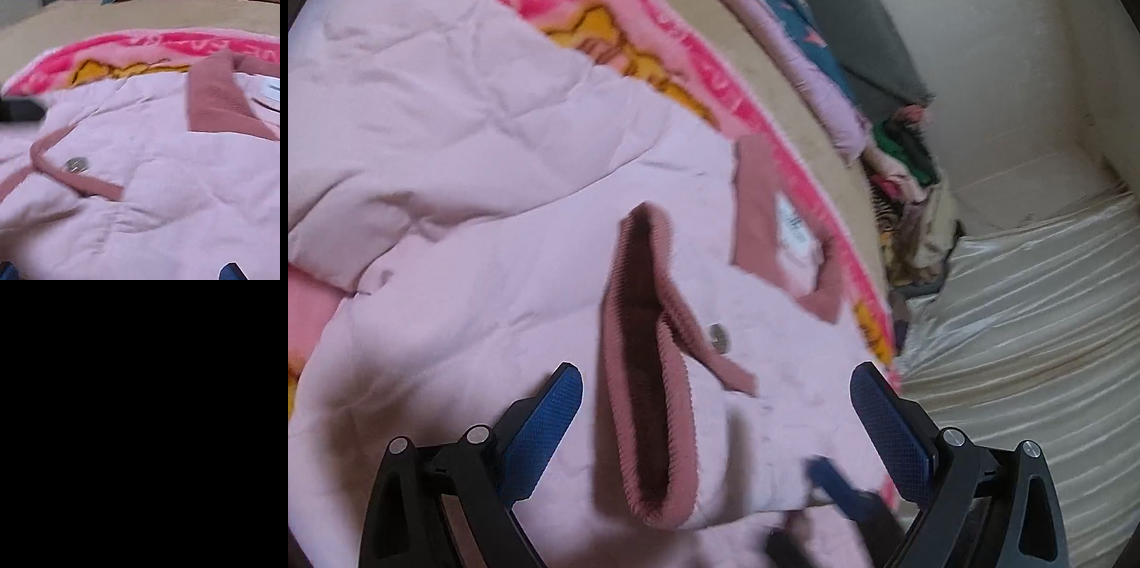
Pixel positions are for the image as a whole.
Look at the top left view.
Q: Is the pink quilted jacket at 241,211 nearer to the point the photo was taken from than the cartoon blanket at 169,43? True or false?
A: True.
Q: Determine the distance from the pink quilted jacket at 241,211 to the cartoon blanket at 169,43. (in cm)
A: Around 38.7 centimeters.
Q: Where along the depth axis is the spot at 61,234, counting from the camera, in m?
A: Around 0.150 meters.
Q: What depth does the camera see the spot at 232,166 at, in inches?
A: Around 7.0 inches.
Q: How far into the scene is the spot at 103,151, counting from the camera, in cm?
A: Around 20.5 centimeters.
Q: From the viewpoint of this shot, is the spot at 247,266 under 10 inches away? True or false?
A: True.
